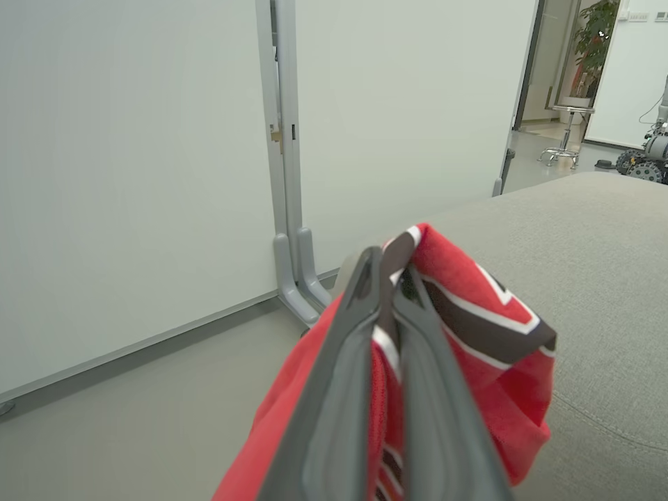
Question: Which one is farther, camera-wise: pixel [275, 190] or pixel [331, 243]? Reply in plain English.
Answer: Of pixel [275, 190] and pixel [331, 243], the camera is farther from pixel [331, 243].

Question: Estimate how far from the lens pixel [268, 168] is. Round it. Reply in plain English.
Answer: Measured from the camera, pixel [268, 168] is 79 centimetres away.

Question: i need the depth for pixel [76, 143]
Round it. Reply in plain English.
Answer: The distance between the lens and pixel [76, 143] is 58 centimetres.

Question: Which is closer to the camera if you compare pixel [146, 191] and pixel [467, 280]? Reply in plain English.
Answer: Of pixel [467, 280] and pixel [146, 191], the one nearer the lens is pixel [467, 280].

